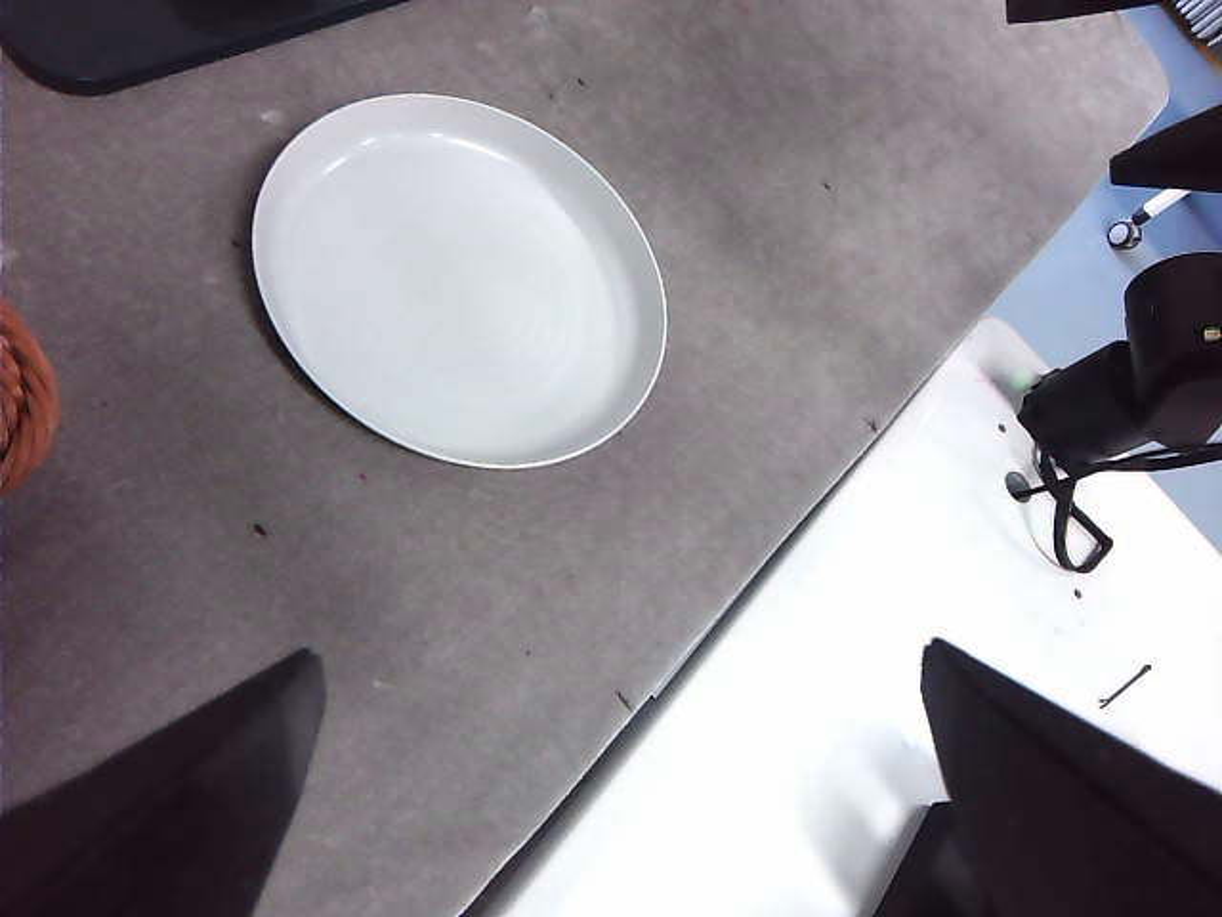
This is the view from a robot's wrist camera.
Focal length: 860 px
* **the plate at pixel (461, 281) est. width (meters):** 0.187
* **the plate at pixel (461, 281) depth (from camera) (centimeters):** 39.7
